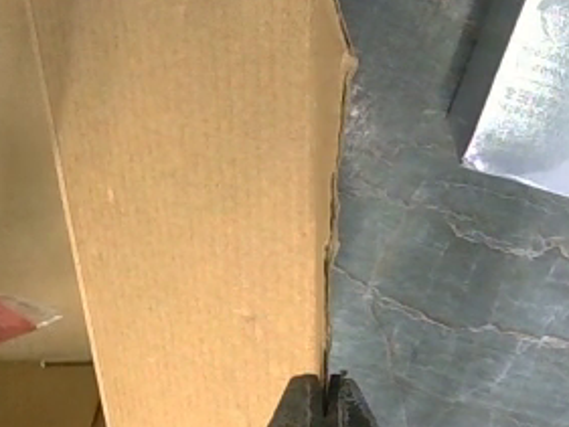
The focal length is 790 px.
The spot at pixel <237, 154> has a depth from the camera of 179 mm.
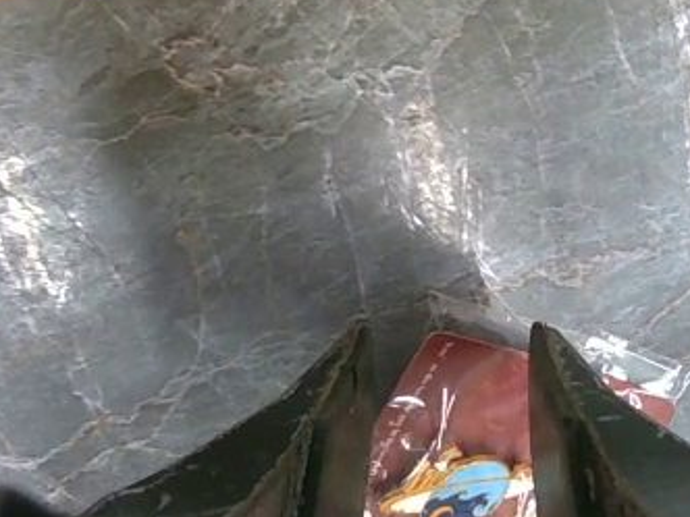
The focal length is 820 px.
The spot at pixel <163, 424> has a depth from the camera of 155 mm.
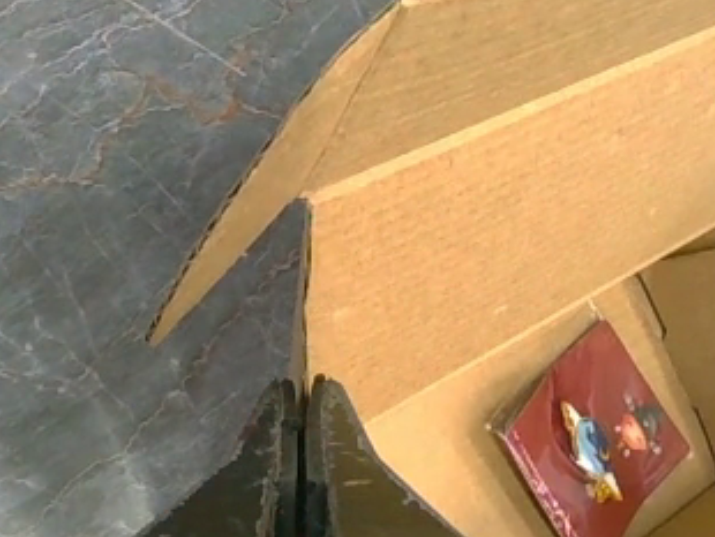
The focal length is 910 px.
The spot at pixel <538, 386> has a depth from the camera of 302 mm.
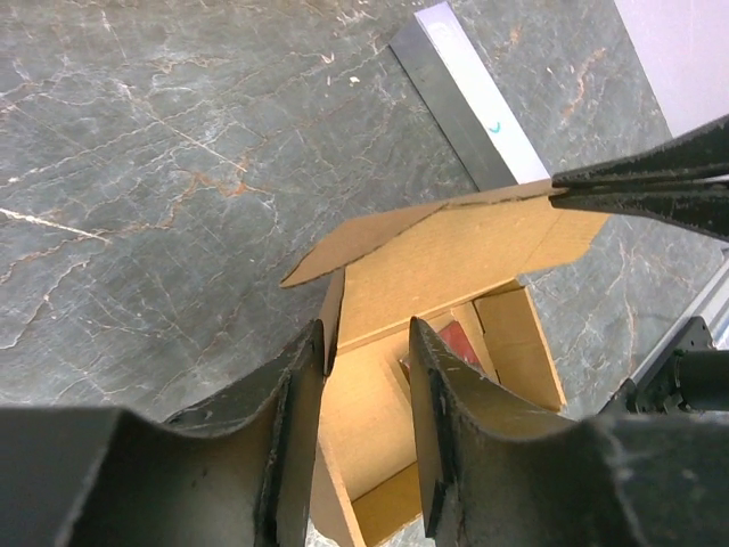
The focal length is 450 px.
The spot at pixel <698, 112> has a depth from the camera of 621 mm.
